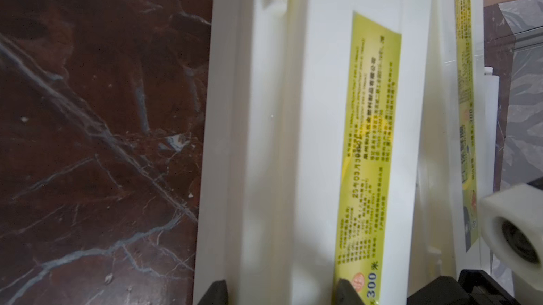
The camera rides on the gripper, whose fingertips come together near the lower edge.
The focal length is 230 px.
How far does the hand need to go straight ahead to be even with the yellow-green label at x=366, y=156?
24 mm.
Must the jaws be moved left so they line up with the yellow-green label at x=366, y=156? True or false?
False.
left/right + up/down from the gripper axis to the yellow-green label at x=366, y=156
35 mm to the right and 46 mm up.
